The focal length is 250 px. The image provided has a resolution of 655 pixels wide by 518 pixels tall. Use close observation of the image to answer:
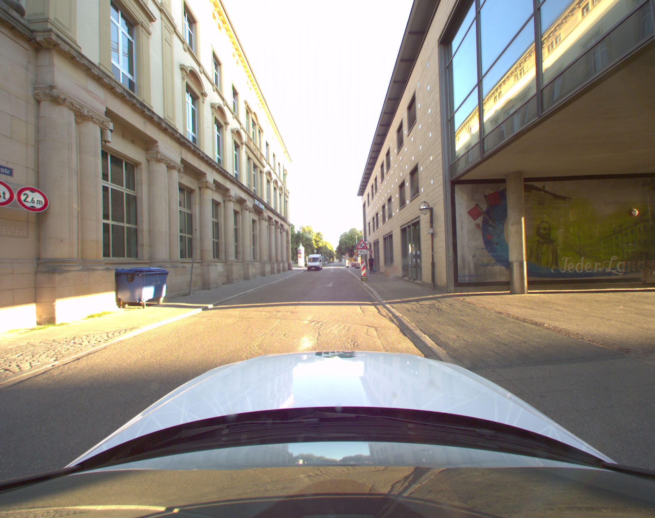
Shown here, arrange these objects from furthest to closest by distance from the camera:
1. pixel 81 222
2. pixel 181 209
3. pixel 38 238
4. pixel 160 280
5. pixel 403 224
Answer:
pixel 403 224 > pixel 181 209 > pixel 160 280 > pixel 81 222 > pixel 38 238

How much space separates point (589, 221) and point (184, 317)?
14568mm

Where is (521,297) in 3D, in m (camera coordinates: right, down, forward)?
(6.00, 1.23, 7.75)

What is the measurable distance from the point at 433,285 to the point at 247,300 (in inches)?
310

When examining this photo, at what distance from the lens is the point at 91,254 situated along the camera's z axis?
714 centimetres

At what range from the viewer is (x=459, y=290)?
9.23 metres

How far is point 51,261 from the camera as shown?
6265 millimetres

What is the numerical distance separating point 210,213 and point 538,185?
15421 millimetres

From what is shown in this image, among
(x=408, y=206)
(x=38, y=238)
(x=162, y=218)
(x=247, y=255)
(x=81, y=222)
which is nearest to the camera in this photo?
(x=38, y=238)

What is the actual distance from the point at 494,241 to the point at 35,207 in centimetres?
1374

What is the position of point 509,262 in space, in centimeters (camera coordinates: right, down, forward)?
(654, 18, 906)

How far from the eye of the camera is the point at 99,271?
23.8ft

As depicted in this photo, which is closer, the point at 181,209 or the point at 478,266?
the point at 478,266

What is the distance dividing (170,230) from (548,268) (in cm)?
1534

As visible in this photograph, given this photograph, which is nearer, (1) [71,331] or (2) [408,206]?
(1) [71,331]

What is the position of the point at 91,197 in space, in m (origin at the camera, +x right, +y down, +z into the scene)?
(-7.03, -1.74, 7.16)

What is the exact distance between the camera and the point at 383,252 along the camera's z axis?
72.5 feet

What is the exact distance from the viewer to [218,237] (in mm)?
16360

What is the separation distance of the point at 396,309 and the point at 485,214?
5.26 metres

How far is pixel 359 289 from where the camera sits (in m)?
12.8

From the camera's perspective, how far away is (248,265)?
1954 centimetres

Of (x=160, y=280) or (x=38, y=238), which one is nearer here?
(x=38, y=238)

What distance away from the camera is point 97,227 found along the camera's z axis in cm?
730
